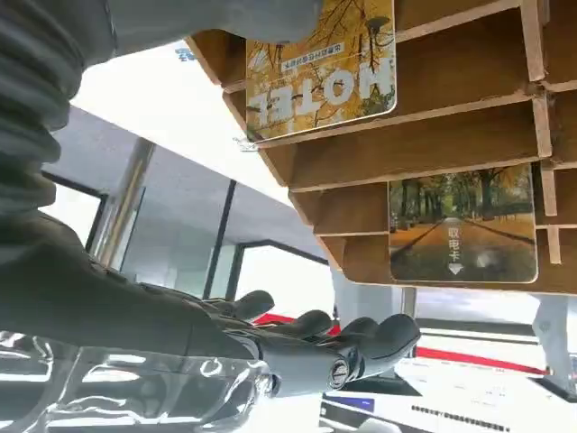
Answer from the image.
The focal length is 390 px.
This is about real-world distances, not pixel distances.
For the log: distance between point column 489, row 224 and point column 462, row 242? Best guess: 1.1 centimetres.
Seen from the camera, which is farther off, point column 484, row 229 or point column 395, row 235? Probably point column 395, row 235.
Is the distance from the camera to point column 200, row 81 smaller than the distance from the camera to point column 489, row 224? Nope.
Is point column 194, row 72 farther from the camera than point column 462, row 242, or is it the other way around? It's point column 194, row 72.
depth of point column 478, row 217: It's roughly 12.9 centimetres from the lens.
